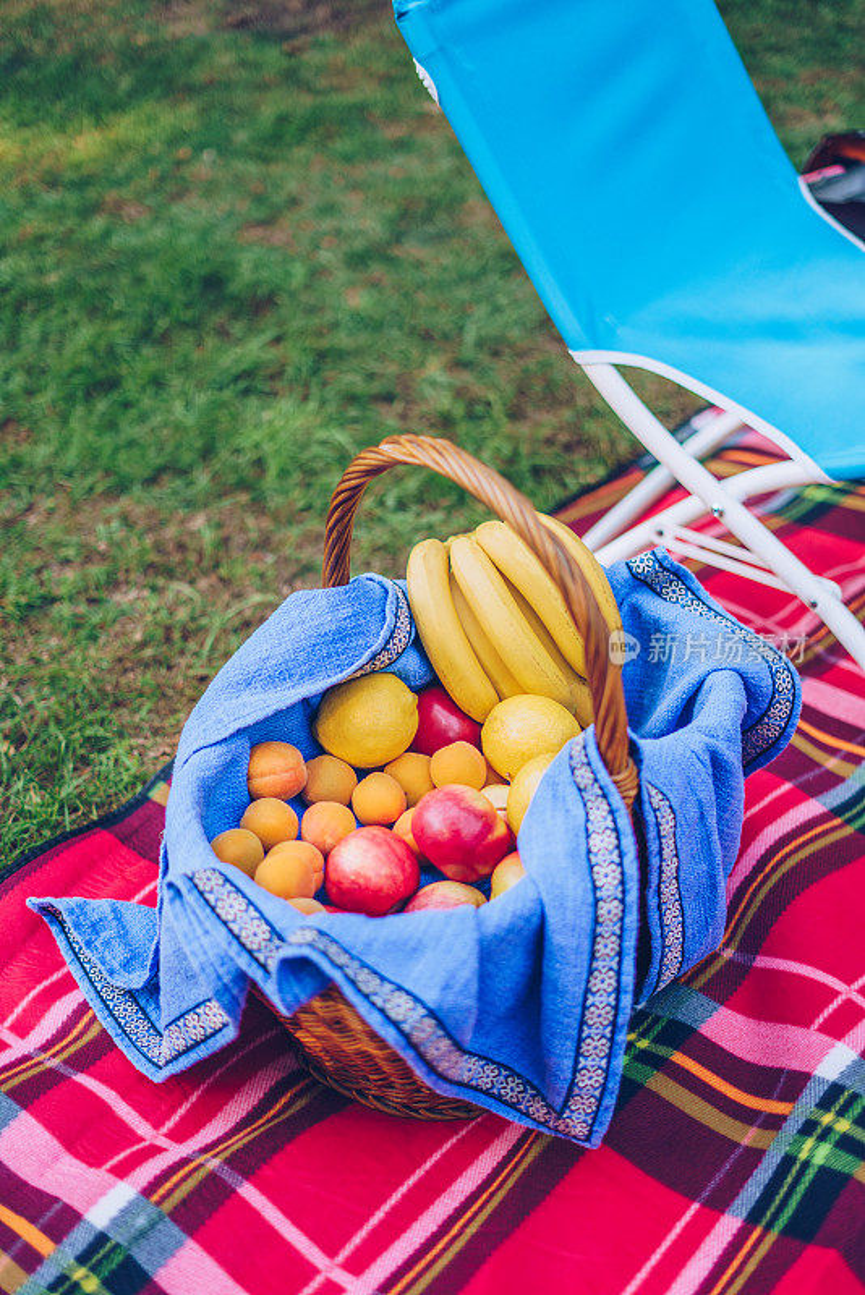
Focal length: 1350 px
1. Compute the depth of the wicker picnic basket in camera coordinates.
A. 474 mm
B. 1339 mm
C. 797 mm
C
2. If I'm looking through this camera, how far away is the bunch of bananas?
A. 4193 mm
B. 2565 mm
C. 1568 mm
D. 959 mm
D
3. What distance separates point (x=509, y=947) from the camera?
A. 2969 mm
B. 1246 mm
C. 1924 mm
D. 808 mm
D
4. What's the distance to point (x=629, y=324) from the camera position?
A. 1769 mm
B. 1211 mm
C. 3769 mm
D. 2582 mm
B
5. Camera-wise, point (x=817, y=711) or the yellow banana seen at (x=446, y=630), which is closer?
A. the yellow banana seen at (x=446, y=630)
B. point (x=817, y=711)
A
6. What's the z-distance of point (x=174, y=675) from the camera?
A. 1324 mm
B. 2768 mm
A
